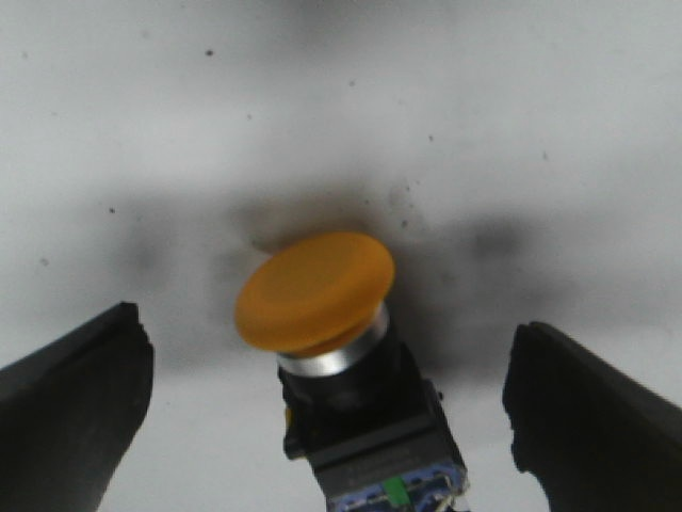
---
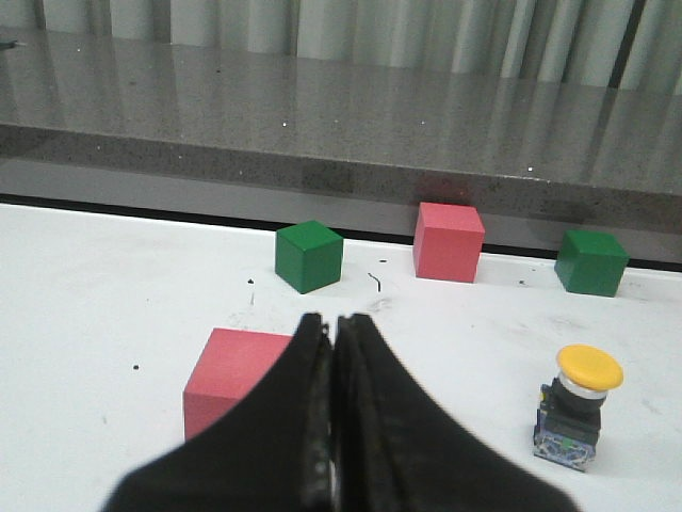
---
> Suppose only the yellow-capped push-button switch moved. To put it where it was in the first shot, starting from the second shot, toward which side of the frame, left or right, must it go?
left
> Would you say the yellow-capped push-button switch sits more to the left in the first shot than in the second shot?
yes
